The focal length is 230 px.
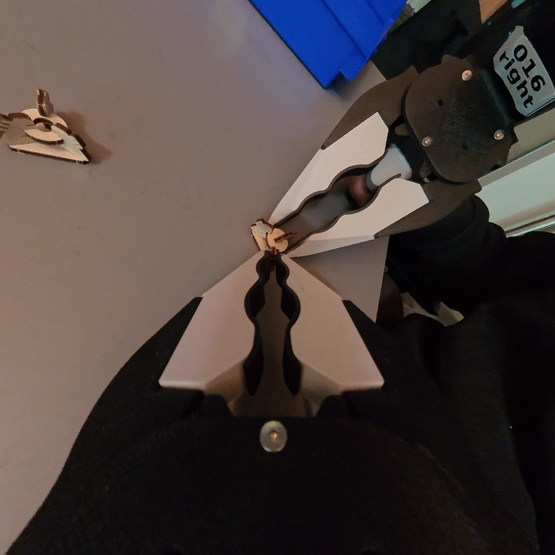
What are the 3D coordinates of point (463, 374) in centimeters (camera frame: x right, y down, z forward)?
(15.9, 8.3, 20.0)

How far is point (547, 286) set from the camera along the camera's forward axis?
26.3 centimetres

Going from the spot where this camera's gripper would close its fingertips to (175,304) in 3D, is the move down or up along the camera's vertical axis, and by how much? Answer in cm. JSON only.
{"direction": "down", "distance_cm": 2.9}

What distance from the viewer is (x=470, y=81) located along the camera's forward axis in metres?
0.139

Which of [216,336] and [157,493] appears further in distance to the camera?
[216,336]

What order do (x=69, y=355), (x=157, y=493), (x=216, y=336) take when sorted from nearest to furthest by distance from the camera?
(x=157, y=493), (x=216, y=336), (x=69, y=355)

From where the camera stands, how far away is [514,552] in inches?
1.54

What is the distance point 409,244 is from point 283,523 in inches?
13.55

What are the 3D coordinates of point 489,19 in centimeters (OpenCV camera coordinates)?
(150.6, -183.0, 165.4)

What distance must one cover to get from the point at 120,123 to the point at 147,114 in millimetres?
20

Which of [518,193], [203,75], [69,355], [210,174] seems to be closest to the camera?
[69,355]

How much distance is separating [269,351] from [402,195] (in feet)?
0.435

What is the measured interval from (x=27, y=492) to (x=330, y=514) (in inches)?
4.51

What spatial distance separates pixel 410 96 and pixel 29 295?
0.734 feet

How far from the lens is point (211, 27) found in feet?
0.686

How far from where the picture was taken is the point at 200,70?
188mm

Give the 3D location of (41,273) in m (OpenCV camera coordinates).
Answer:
(-0.104, -0.002, 0.103)

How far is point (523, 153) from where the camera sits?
2.241m

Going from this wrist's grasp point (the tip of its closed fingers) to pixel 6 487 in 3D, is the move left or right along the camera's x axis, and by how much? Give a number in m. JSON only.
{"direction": "left", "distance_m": 0.095}

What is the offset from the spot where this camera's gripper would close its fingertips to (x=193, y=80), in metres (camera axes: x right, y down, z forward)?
(-0.065, -0.138, 0.028)

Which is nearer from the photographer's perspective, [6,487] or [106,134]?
[6,487]

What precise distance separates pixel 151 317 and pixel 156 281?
20 mm

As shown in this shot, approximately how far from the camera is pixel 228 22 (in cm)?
22.5

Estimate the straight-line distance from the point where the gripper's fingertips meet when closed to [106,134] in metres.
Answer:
0.122

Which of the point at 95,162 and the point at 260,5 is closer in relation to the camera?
the point at 95,162

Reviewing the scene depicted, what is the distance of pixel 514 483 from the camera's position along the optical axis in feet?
0.496

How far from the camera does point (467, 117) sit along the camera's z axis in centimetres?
14.1
